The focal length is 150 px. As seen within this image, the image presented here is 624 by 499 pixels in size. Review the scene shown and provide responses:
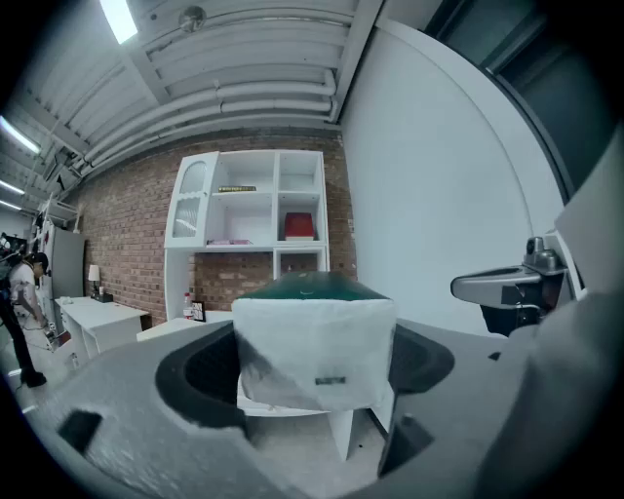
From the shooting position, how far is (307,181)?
1.125 meters

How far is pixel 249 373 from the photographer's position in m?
0.065

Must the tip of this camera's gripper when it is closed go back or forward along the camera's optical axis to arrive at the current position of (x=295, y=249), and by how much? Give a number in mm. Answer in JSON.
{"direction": "forward", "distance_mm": 685}

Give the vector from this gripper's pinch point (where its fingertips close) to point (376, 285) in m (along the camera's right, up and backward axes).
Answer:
(0.404, -0.182, -0.777)

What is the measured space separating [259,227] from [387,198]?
862mm

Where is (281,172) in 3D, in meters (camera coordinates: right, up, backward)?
(-0.247, 0.599, -1.075)

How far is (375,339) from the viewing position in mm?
65

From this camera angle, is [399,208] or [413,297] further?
[399,208]

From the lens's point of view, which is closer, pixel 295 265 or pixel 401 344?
pixel 401 344

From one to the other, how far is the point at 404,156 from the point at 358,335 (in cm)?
86.1

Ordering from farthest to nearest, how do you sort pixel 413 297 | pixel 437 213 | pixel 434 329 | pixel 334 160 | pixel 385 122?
pixel 334 160 → pixel 385 122 → pixel 413 297 → pixel 437 213 → pixel 434 329

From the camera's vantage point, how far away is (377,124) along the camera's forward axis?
0.748 m

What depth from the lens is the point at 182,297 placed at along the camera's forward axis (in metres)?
0.796

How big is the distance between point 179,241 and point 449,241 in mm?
1297

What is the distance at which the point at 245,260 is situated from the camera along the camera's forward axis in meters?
1.040

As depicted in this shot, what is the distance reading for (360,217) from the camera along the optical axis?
1.099m

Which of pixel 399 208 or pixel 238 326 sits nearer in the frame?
pixel 238 326

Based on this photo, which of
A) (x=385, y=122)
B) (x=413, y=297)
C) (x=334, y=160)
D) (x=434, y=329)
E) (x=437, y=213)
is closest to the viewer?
(x=434, y=329)

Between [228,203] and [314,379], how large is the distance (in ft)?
3.529

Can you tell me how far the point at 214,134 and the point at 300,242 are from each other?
153.7 cm

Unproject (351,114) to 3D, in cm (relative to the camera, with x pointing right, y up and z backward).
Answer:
(36.0, 124.6, -106.1)

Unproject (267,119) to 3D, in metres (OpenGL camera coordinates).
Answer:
(-0.471, 1.357, -1.213)

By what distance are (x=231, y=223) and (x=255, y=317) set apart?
1114 mm

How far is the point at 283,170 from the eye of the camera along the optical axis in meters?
1.042

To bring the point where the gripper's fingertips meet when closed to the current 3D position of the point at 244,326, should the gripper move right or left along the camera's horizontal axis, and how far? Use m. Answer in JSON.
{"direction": "left", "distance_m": 0.042}

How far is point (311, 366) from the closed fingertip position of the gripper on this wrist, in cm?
4.7

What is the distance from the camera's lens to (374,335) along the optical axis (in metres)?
0.063
